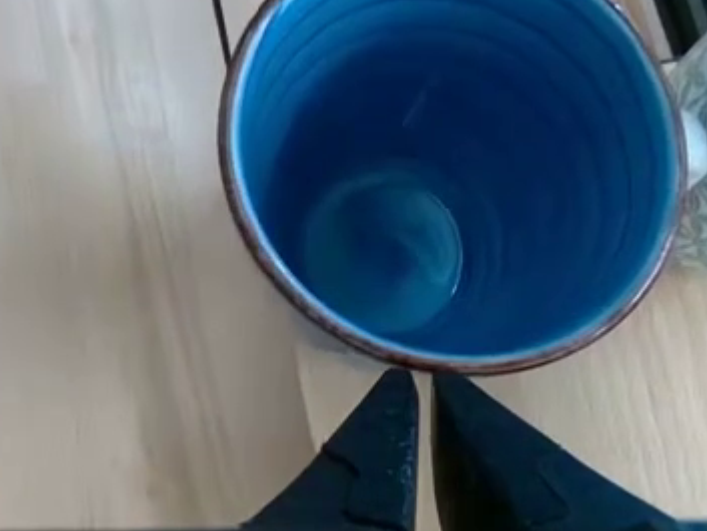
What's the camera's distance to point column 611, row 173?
0.137 meters

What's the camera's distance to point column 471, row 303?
0.187 meters

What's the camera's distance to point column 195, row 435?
0.241 meters

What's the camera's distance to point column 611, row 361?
0.216 meters

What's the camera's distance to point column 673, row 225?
0.118 meters

